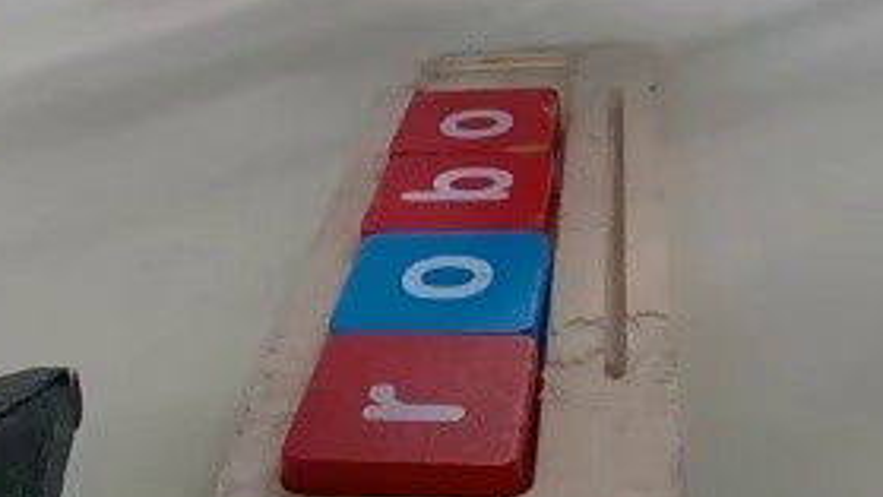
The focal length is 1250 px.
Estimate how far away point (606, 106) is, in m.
0.264
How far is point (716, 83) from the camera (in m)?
0.283
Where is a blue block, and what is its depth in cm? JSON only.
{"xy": [416, 286], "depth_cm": 20.0}
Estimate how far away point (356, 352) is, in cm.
18.6
